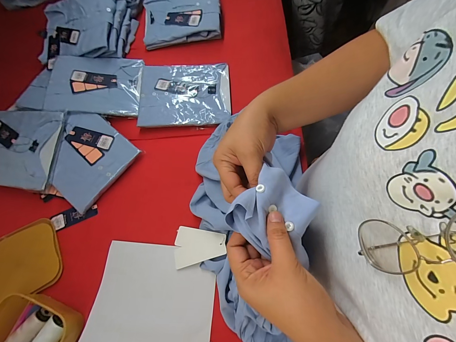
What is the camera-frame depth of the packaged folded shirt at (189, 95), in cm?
67.9
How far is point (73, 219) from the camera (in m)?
0.588
